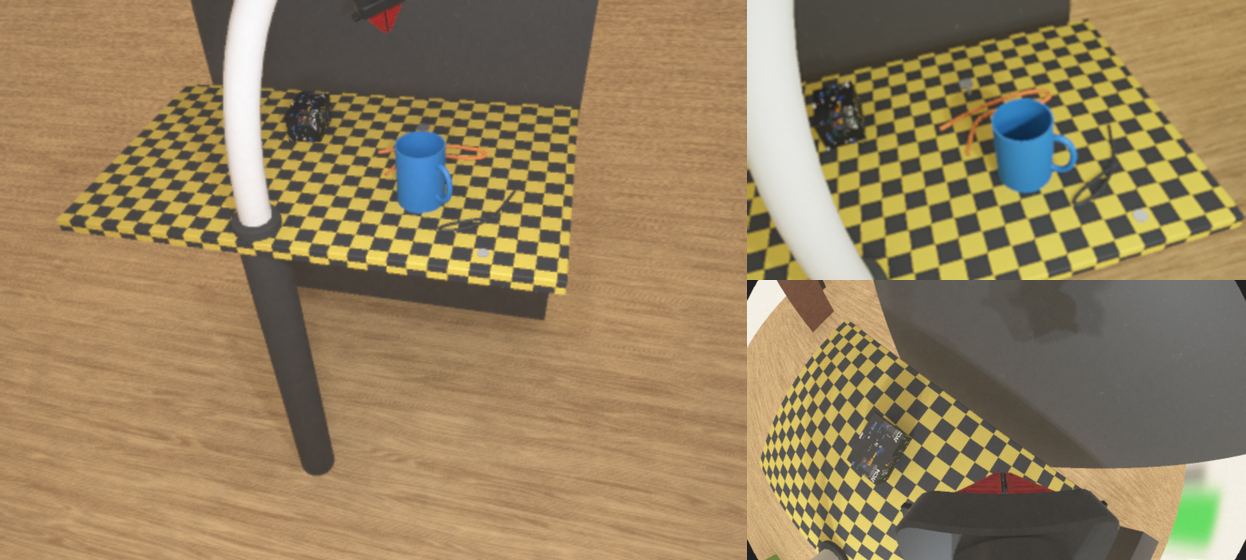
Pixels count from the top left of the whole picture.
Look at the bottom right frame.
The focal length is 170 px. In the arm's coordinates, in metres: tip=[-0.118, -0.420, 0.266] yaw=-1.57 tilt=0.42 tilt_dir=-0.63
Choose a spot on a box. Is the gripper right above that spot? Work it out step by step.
Box: at (877, 449)
Where the gripper would land: (974, 465)
Offset right in the picture ≈ -0.169 m
Offset up in the picture ≈ 0.018 m
Picture right, in the arm's axes = (cos(yaw), sin(yaw)) = (cos(-1.57), sin(-1.57)) = (0.001, -1.000)
Picture up, in the arm's axes = (-sin(yaw), cos(yaw)) = (1.000, 0.001)
Move = offset right · picture right + offset up · picture up = -0.169 · (0.001, -1.000) + 0.018 · (1.000, 0.001) = (0.018, 0.169) m
Target = tip + move = (-0.118, -0.420) + (0.018, 0.169) = (-0.100, -0.251) m
Length of the move = √(0.018² + 0.169²) = 0.170 m
Lined up (within 0.02 m)? 0.170 ≥ 0.02, so no
